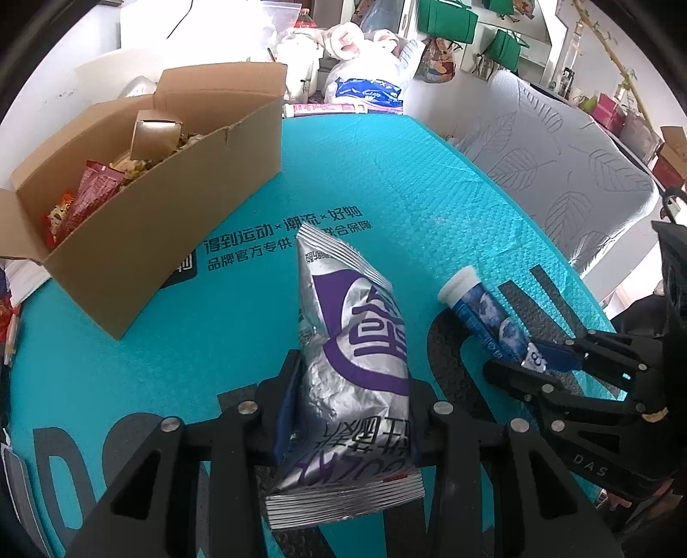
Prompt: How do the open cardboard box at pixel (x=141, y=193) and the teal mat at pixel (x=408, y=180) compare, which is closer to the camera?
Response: The open cardboard box, I think.

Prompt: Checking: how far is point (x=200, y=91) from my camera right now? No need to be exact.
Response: About 21 centimeters.

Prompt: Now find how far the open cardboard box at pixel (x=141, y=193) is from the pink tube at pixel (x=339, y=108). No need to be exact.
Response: 39 centimeters

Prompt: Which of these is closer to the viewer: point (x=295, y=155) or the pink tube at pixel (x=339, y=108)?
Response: Point (x=295, y=155) is the nearer one.

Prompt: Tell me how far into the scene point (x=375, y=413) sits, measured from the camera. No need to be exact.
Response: 7 centimeters or so.

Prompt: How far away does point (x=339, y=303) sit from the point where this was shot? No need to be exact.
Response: 10 centimeters, roughly.

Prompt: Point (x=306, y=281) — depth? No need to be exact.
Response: Close to 11 centimeters.

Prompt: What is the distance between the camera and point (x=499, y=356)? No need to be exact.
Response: It's about 14 centimeters away.

